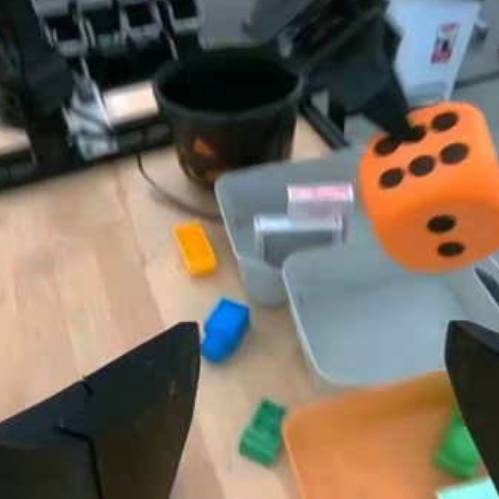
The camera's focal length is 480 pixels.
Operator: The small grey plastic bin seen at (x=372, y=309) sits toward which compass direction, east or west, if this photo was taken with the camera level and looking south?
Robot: West
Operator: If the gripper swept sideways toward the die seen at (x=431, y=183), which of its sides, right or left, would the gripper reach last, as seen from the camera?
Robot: Right
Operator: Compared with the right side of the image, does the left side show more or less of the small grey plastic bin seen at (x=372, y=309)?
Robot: Less
